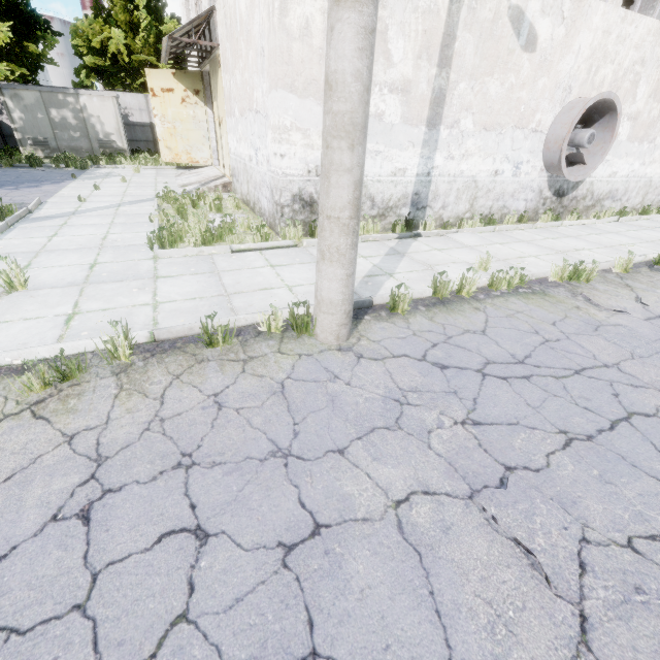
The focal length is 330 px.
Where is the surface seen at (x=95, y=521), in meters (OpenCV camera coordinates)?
(-1.55, 1.26, 2.18)

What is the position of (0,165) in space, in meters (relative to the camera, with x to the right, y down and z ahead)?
(-15.41, -7.69, 15.43)

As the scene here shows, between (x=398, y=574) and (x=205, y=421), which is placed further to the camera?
(x=205, y=421)

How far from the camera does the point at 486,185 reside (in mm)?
9578

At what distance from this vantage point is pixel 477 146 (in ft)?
29.0

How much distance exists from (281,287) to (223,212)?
555cm

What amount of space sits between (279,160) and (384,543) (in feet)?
23.4

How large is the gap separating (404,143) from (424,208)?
181cm

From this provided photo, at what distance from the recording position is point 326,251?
3559 millimetres

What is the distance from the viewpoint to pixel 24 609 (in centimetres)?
177

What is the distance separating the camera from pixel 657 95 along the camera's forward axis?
10594mm

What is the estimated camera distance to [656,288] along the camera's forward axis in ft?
21.0

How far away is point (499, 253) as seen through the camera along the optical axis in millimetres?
7840

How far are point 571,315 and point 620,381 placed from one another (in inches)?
66.7

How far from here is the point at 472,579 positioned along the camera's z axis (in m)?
2.00

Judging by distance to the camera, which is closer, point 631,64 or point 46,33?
point 631,64

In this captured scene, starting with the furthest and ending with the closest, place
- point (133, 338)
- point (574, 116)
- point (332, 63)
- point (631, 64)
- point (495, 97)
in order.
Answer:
1. point (631, 64)
2. point (574, 116)
3. point (495, 97)
4. point (133, 338)
5. point (332, 63)

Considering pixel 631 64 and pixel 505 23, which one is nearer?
pixel 505 23

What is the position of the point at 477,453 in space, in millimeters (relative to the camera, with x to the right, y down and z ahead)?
(1260, 1050, 2811)

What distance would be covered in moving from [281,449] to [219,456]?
19.4 inches

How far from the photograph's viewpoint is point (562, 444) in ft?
9.63

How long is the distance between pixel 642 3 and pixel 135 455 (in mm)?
29599

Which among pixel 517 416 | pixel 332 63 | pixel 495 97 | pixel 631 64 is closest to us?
pixel 332 63
